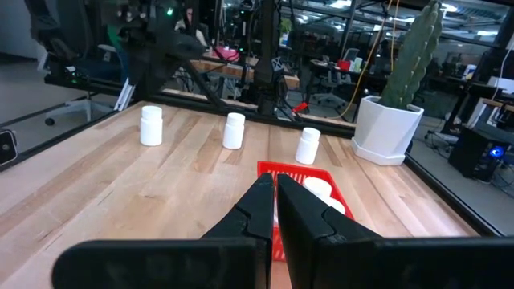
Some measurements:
Camera-to-bottle at (150, 139) range? Give it in cm. Leave out the unit.

50.2

Camera-to-red basket at (299, 172) range? Give it in cm. Leave out the unit.

39.6

How big is the bottle at (150, 139) along its longest side? Give it in cm. Leave out the unit.

7.6

Not the pixel distance, the real one: how far is the bottle at (150, 139) from the red basket at (299, 172)? Give it in cm. Leave out the unit.

29.3

